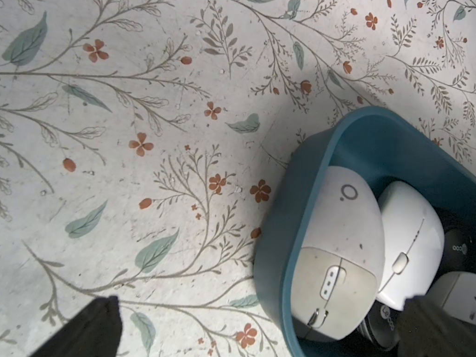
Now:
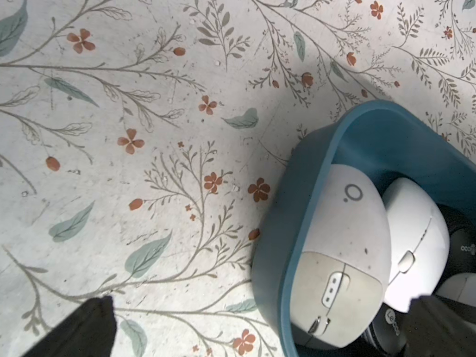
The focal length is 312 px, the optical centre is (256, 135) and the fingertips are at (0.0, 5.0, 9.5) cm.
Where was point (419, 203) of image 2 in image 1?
[412, 205]
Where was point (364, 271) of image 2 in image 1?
[359, 265]
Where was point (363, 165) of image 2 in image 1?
[359, 168]
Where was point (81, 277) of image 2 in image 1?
[94, 271]
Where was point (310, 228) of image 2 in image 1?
[309, 225]
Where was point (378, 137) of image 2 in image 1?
[373, 142]
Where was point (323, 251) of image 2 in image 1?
[321, 246]
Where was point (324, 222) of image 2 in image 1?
[321, 220]
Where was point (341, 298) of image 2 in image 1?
[337, 291]
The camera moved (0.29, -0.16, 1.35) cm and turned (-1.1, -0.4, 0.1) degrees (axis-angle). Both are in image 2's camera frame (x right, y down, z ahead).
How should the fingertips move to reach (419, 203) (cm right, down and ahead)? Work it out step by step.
Match in image 1: (412, 205)
Lens distortion: small
With the camera's turn undone = (412, 205) rotated by (1.1, 0.4, -0.1) degrees = (414, 199)
Disparity in x = 414 - 419 = -5 px, too small to triangulate
Depth ≈ 24.0 cm
Right of the camera ≈ 12.5 cm
Down from the camera ≈ 4.9 cm
Offset = (right, down, depth) - fingertips = (12.5, 4.9, 24.0) - (0.0, 5.0, 9.5) = (12.5, -0.1, 14.5) cm
Would the fingertips close on that exact spot? no
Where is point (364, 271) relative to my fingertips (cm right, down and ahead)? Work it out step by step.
Match in image 1: (359, 265)
Lens distortion: small
With the camera's turn undone = (359, 265) rotated by (1.1, 0.4, -0.1) degrees = (361, 258)
Disparity in y = 258 - 271 = -13 px
Pixels from centre = 258 - 135 = 123 px
Depth = (focal length × move down - pixels from centre × move ahead) / disparity = (312 × (-0.16) - 123 × 1.35) / (-13) = (-49.92 - 166.05) / (-13) = -215.97 / (-13) = 16.6 cm
Right of the camera ≈ 5.8 cm
Down from the camera ≈ 6.7 cm
Offset = (right, down, depth) - fingertips = (5.8, 6.7, 16.6) - (0.0, 5.0, 9.5) = (5.8, 1.7, 7.1) cm
Would the fingertips close on that exact spot? no
